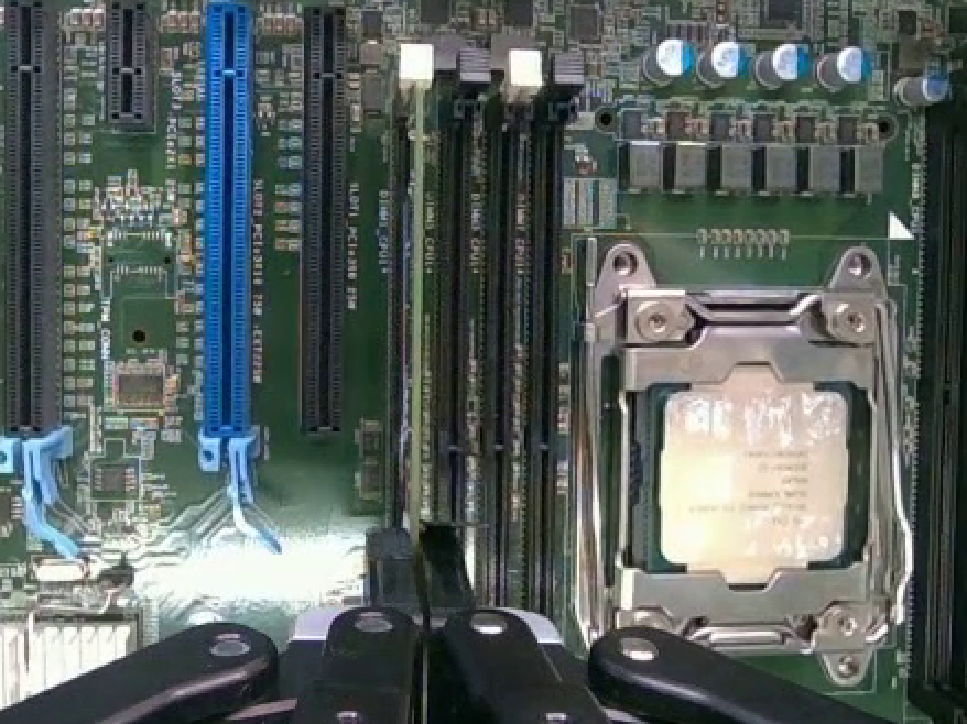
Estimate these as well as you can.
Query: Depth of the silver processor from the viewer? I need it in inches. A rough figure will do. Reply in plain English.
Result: As far as I can tell, the silver processor is 8 in from the camera.
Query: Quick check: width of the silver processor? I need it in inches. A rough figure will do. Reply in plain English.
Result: Edge to edge, the silver processor spans 2 in.
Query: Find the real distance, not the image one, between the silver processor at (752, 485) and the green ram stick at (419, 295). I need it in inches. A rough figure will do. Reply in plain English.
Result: The actual distance between the silver processor and the green ram stick is close to 3 in.
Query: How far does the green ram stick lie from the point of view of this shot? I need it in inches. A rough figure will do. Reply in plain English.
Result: Measured from the camera, the green ram stick is 7 in away.
